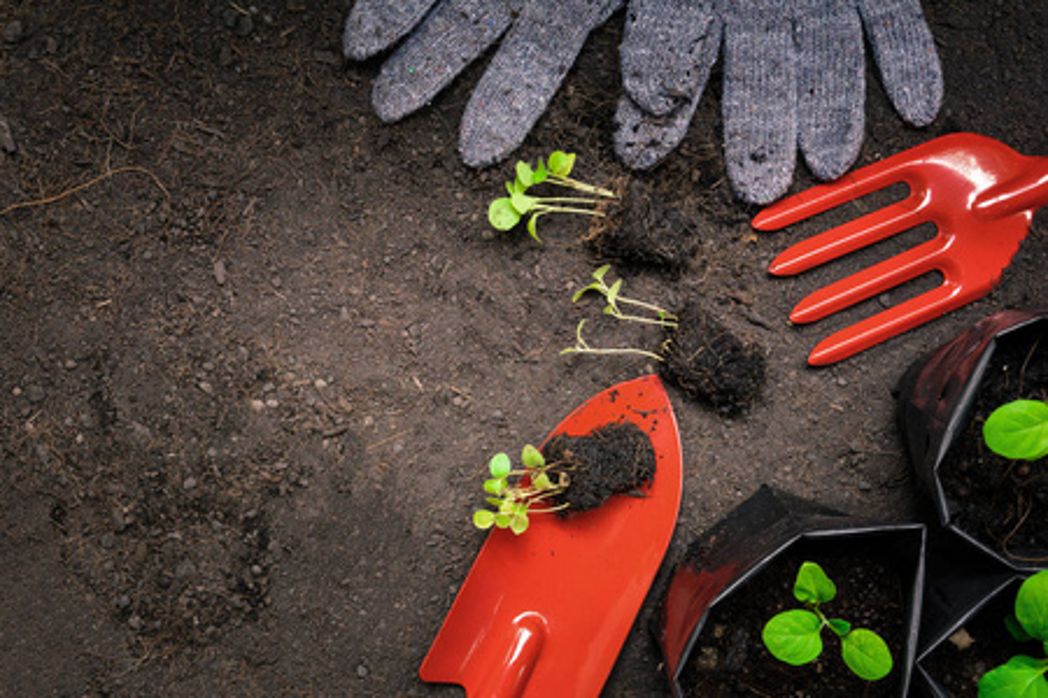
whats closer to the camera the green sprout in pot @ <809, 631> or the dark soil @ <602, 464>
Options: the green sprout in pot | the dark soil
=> the green sprout in pot
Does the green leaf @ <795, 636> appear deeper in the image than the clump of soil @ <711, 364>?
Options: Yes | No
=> No
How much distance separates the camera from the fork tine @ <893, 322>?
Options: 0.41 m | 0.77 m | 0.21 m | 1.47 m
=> 0.41 m
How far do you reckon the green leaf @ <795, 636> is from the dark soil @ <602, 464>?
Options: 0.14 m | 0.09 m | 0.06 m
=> 0.09 m
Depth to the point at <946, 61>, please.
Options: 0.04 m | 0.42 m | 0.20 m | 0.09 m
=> 0.42 m
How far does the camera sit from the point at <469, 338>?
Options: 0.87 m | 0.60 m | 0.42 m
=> 0.42 m
